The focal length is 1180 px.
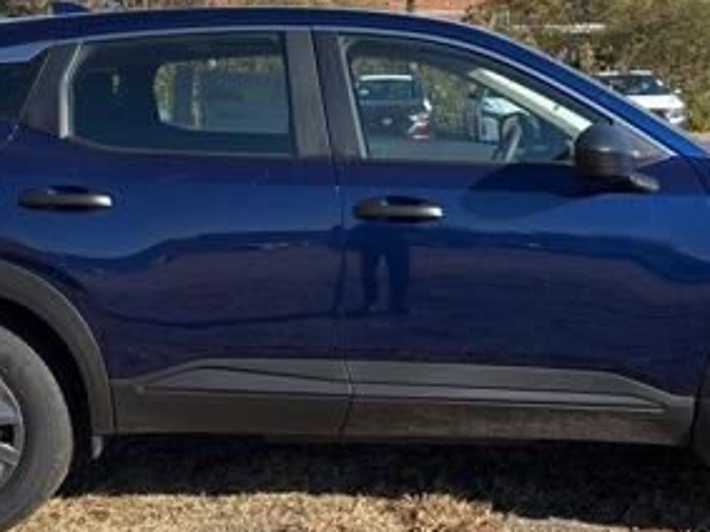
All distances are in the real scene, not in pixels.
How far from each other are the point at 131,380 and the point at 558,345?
134cm

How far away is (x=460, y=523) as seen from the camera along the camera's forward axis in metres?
3.97

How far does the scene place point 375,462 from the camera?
4.51 metres

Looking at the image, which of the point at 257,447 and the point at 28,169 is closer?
the point at 28,169

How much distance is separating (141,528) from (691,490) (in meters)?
1.92

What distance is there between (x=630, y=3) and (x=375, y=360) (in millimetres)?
22751

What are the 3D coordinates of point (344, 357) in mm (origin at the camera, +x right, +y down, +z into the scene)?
(-30, 283, 3718)

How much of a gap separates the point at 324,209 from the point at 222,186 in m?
0.33

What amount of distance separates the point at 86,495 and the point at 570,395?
1766mm

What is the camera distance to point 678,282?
360 centimetres

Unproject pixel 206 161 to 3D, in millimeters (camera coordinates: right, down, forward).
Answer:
(-466, -330, 3734)

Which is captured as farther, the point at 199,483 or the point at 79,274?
the point at 199,483

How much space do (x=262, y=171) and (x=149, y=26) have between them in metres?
0.67

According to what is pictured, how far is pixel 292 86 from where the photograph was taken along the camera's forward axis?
3.80 m

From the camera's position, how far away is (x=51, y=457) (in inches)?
152

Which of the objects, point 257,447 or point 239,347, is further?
point 257,447

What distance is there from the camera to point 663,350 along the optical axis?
3647 millimetres

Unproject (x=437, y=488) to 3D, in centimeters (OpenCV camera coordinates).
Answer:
(30, 79, 428)

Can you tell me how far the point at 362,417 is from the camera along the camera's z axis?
3.78m

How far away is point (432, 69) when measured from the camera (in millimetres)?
3825

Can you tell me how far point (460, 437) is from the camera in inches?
149
